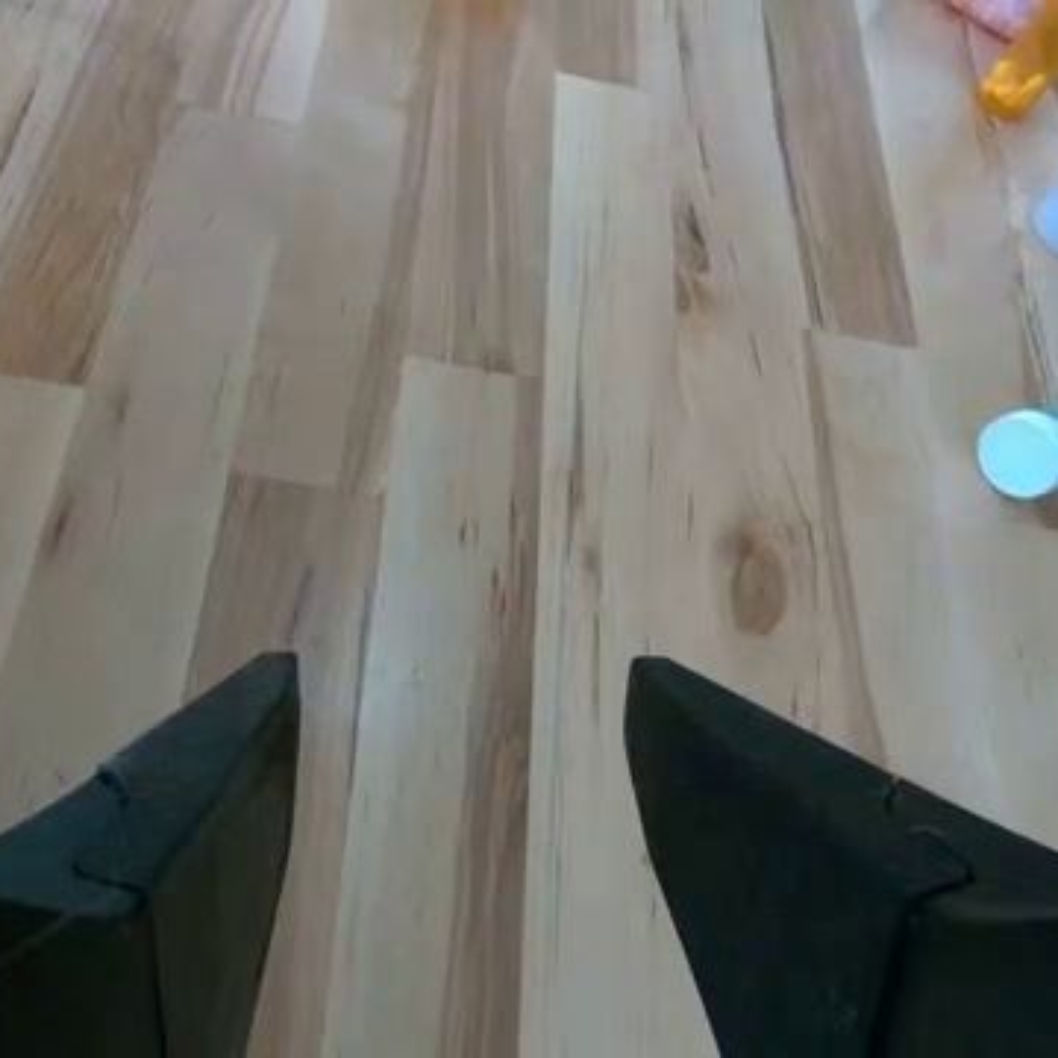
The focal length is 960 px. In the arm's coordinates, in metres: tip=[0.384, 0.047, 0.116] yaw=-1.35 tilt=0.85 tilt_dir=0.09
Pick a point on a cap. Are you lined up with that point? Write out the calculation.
Cap: pixel (1024, 445)
Going straight down, the gripper lands at: (358, 879)
Gap right in the picture ≈ 0.204 m
Gap up in the picture ≈ 0.129 m
Picture right, in the arm's axes = (cos(yaw), sin(yaw)) = (cos(-1.35), sin(-1.35)) = (0.219, -0.976)
Picture up, in the arm's axes = (-sin(yaw), cos(yaw)) = (0.976, 0.219)
Move = gap right * picture right + gap up * picture up = 0.204 * (0.219, -0.976) + 0.129 * (0.976, 0.219) = (0.171, -0.171) m
New position = tip + move = (0.384, 0.047) + (0.171, -0.171) = (0.555, -0.124) m
Distance to move = sqrt(0.171^2 + (-0.171)^2) = 0.242 m
Lined up (within 0.02 m)? 0.242 >= 0.02, so no
